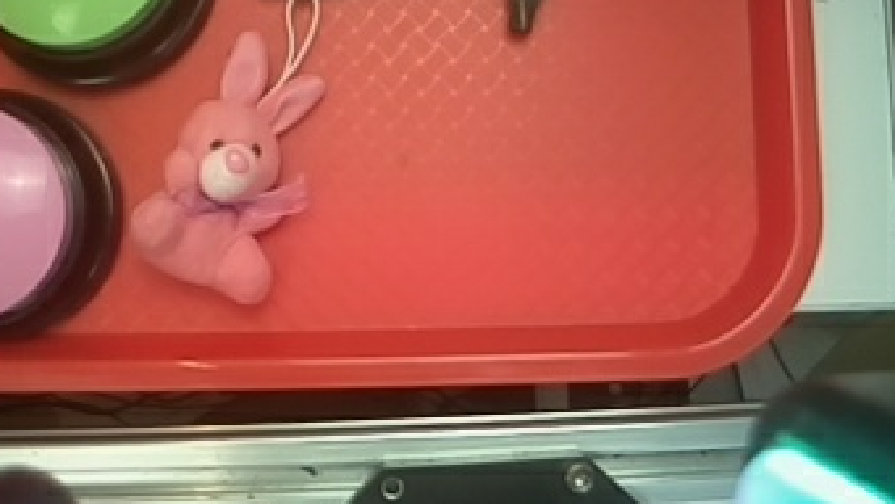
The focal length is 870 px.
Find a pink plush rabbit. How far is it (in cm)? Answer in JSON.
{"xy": [195, 229], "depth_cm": 28.0}
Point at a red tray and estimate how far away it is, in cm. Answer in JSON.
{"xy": [568, 203], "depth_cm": 30.9}
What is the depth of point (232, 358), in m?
0.29
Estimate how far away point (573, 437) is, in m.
0.29
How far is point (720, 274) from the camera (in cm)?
30.9
